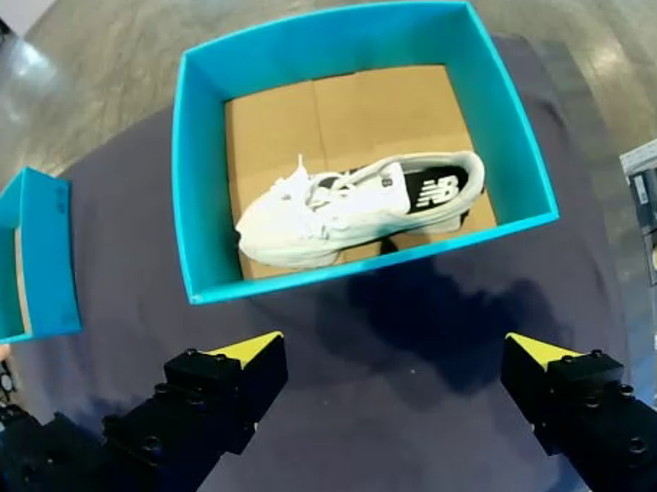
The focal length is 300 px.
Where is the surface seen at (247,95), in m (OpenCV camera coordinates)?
(-0.138, -0.228, 0.422)

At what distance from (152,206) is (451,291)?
47.2cm

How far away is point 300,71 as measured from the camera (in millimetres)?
386

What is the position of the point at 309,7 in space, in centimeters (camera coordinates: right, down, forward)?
(-19.2, -130.5, 131.3)

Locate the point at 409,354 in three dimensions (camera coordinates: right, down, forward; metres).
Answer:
(0.102, 0.146, 0.374)

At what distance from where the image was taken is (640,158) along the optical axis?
0.590 metres

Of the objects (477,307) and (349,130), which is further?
(349,130)

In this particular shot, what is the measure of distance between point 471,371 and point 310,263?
0.265m

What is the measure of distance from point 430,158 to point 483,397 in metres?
0.340

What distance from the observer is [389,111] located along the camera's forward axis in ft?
1.304

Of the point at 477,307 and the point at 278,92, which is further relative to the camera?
the point at 278,92

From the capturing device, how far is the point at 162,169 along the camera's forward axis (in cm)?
43.6

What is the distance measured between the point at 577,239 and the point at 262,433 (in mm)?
570

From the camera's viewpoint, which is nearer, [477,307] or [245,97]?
[477,307]

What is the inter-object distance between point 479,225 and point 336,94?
0.914 ft

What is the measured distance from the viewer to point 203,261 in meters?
0.307

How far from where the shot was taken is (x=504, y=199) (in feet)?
1.075

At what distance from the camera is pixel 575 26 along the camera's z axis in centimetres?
112.7

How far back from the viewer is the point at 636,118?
1.037 m

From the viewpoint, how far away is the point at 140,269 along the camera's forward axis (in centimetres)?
42.7

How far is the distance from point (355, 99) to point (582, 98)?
0.438 metres
